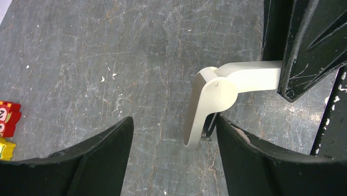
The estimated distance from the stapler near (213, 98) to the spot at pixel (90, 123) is 28 cm.
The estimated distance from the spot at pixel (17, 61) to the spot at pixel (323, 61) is 54 cm.
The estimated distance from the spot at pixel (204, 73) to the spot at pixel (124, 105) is 22 cm.
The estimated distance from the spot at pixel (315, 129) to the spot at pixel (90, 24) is 44 cm.
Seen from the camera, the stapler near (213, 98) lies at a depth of 12 cm.
